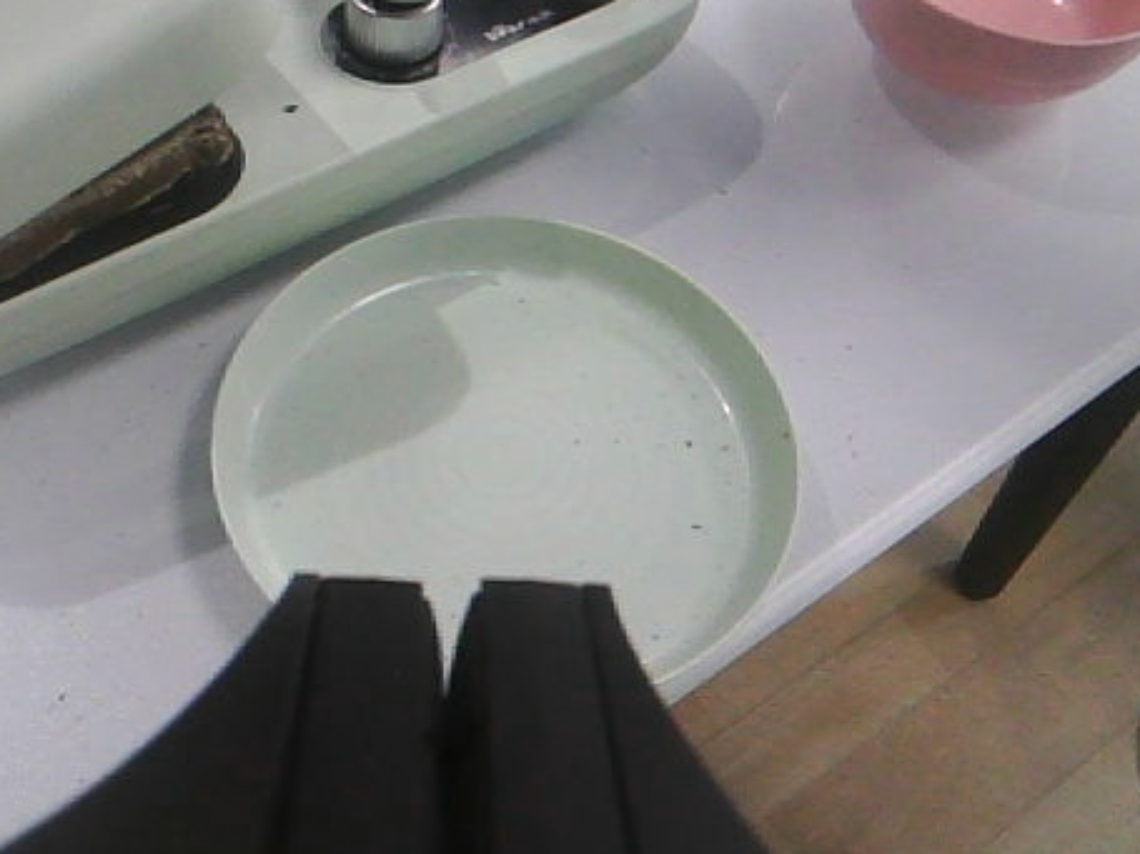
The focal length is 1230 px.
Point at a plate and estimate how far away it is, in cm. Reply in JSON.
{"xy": [469, 399], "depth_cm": 41.2}
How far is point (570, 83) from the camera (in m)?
0.44
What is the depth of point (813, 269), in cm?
46.2
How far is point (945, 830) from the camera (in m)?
1.13
